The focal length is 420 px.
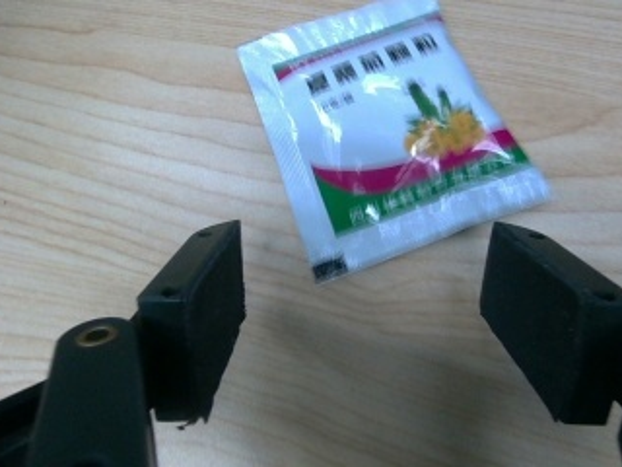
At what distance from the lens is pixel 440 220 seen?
118 millimetres

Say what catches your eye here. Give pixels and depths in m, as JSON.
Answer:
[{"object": "white sachet", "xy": [391, 137], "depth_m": 0.127}]

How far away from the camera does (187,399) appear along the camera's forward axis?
0.231ft

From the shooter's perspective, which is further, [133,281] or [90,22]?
[90,22]

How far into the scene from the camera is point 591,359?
65 mm

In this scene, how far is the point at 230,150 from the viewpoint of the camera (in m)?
0.137

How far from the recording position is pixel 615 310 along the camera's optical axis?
6.2 cm

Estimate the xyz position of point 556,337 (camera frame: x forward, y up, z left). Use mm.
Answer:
(70, -18, -41)

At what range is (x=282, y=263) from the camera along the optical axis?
0.121 m

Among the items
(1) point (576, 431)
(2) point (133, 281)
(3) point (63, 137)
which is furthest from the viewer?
(3) point (63, 137)

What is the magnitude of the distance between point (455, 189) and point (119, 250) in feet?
0.331

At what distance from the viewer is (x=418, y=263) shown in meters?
0.117

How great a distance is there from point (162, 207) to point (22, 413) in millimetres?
78

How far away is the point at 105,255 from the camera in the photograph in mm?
128

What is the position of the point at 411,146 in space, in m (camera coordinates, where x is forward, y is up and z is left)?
(0.126, 0.026, -0.030)

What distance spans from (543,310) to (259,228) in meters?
0.078

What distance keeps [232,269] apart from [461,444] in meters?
0.069

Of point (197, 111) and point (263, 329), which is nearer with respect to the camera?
point (263, 329)
